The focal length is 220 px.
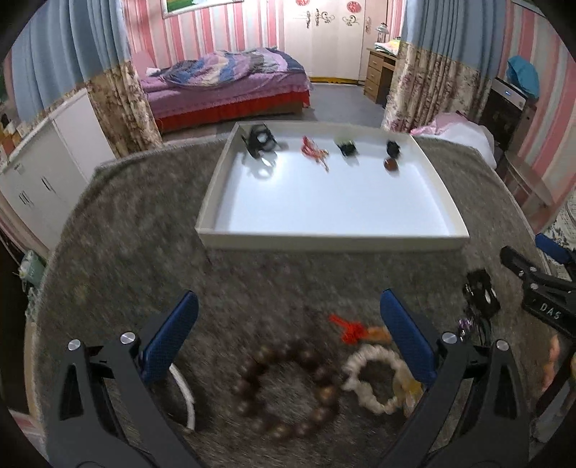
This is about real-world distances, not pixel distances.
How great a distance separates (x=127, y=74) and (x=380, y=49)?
2.796m

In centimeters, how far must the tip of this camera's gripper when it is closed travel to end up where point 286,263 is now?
12.8

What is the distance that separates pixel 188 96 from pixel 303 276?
2253 millimetres

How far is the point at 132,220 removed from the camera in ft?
0.974

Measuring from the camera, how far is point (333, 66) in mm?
2742

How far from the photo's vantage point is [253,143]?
365mm

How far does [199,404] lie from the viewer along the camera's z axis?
0.158 meters

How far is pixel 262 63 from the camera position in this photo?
71.11 inches

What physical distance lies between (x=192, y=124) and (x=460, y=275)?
2461mm

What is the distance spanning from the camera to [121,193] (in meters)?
0.336

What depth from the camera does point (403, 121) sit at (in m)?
1.508

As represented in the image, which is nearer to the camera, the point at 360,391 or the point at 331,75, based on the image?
the point at 360,391

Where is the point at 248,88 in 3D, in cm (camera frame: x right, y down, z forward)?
(-37.9, -136.3, 180.9)

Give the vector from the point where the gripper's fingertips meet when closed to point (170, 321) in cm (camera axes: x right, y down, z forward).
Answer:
(-4.8, 0.3, -5.3)

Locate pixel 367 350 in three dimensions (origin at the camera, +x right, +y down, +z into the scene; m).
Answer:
(0.078, 0.117, 0.186)

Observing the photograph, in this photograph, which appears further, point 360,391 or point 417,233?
point 417,233

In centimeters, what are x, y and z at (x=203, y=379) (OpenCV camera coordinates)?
(-8.4, 14.9, 17.5)

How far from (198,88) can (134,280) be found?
214.4 cm

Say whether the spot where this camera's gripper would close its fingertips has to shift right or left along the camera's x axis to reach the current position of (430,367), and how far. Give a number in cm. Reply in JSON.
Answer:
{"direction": "right", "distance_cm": 5.0}

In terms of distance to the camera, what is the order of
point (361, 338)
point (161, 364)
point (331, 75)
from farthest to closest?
point (331, 75)
point (361, 338)
point (161, 364)

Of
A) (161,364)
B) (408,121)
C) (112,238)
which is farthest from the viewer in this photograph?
(408,121)

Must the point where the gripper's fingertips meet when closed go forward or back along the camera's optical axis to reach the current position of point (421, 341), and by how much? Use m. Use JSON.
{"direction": "back", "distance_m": 0.065}

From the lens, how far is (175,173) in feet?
1.181

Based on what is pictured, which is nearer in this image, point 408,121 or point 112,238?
point 112,238

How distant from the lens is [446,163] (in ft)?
1.242

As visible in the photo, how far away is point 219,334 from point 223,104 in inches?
88.52

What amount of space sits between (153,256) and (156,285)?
4.4 cm
